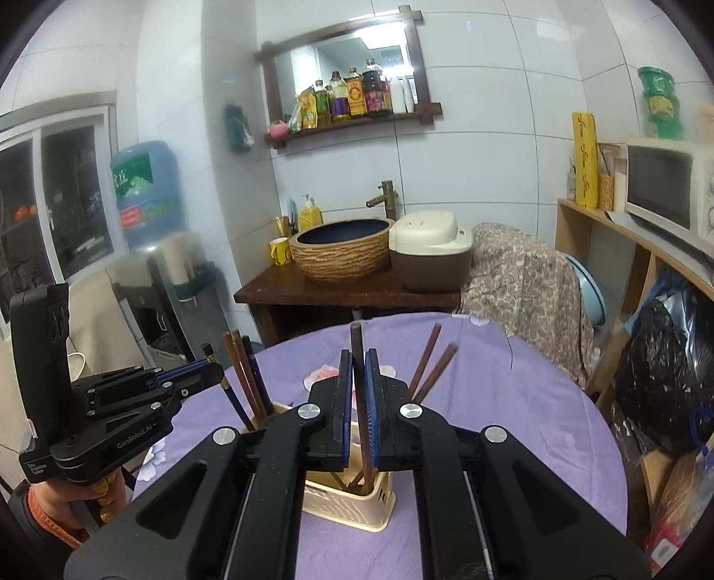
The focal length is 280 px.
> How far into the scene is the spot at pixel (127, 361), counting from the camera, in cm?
Approximately 85.7cm
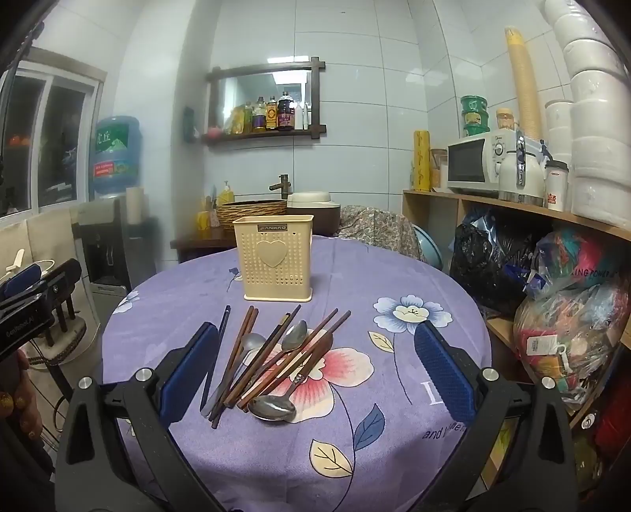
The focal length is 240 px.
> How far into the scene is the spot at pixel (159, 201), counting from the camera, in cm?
Approximately 103.0cm
